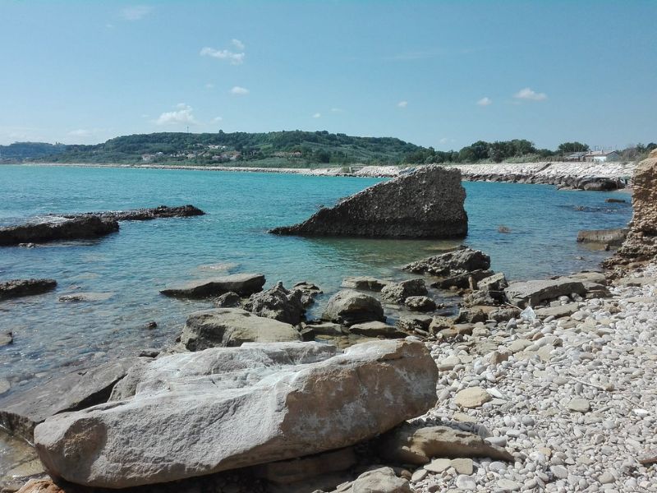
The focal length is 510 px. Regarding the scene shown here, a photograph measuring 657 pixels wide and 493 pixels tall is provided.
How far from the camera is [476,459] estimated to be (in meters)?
4.68

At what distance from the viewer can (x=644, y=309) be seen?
31.1 ft

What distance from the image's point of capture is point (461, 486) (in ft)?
14.1

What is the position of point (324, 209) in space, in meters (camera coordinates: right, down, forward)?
(-0.18, -1.78, 24.48)

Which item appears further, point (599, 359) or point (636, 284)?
point (636, 284)

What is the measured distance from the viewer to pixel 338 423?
15.2ft

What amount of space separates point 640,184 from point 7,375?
1709cm

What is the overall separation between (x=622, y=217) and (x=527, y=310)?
28359 mm

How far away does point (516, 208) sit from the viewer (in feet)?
135

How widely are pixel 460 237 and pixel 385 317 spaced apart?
13.9 m

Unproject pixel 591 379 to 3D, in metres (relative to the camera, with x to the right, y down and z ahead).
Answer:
(3.22, 1.62, 6.29)

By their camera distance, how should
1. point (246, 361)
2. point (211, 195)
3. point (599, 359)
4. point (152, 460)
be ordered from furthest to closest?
point (211, 195) → point (599, 359) → point (246, 361) → point (152, 460)

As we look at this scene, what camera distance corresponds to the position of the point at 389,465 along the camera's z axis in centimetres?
481

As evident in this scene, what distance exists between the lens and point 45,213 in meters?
31.5

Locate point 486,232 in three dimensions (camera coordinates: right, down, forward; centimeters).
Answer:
(801, -69, 2603)

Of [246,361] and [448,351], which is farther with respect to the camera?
[448,351]

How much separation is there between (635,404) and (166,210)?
3061cm

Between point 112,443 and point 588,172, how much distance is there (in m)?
87.2

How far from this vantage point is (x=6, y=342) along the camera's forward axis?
9.39 meters

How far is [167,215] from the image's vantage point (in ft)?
104

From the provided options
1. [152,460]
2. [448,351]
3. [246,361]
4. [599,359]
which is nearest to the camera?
[152,460]

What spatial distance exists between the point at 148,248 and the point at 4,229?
628cm

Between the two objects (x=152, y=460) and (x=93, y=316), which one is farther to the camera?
(x=93, y=316)
